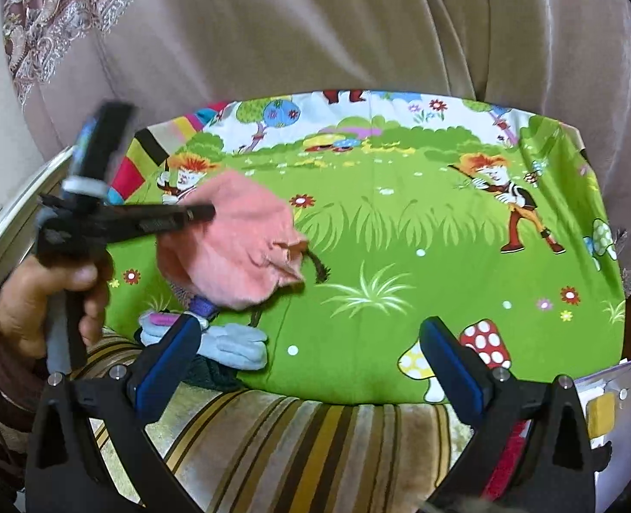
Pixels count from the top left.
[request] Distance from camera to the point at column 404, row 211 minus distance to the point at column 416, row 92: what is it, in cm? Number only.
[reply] -18.1
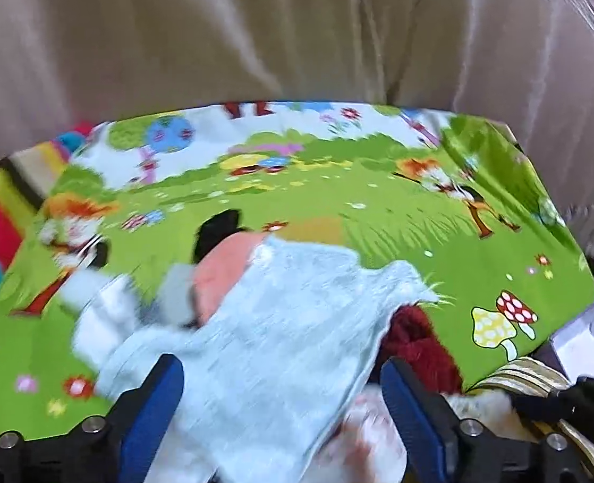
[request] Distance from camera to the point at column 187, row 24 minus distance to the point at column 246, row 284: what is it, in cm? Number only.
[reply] 23.4
